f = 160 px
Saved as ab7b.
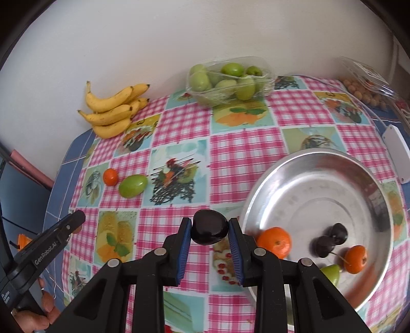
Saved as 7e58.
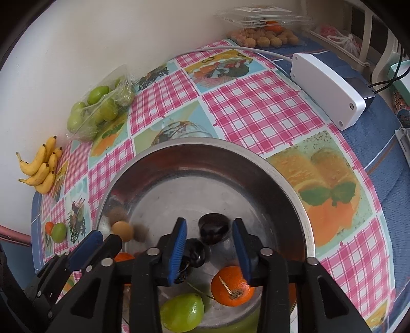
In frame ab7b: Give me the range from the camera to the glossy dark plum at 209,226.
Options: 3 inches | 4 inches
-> 4 inches
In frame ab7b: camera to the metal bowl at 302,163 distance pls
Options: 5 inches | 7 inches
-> 7 inches
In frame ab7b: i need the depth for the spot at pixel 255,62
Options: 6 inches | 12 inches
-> 12 inches
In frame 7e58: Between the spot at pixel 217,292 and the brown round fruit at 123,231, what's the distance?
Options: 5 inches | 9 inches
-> 5 inches
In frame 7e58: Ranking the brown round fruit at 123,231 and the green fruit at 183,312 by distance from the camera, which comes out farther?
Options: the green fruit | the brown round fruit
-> the brown round fruit
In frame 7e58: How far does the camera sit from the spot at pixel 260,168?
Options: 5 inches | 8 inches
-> 5 inches
